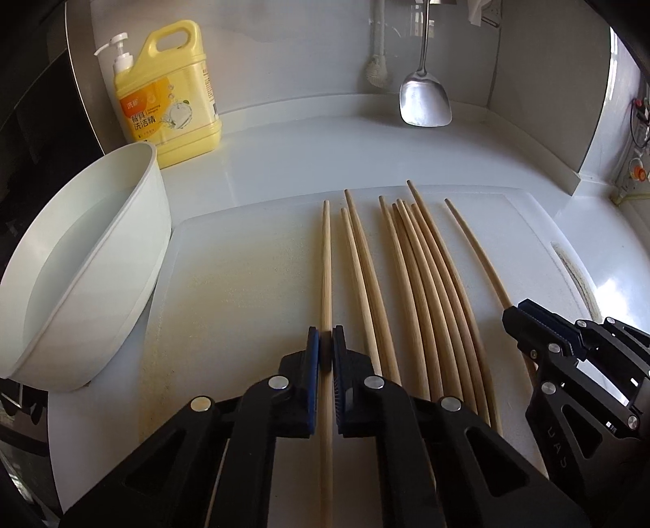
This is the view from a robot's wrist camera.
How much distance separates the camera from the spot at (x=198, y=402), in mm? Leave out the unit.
64
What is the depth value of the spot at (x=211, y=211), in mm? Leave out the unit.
216
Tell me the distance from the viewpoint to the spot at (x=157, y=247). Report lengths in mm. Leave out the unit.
160
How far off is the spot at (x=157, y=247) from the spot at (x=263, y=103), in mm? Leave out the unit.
317
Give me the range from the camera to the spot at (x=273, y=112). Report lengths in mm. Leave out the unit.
347
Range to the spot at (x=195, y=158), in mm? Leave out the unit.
307
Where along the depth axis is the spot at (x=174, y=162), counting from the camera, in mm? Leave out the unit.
300
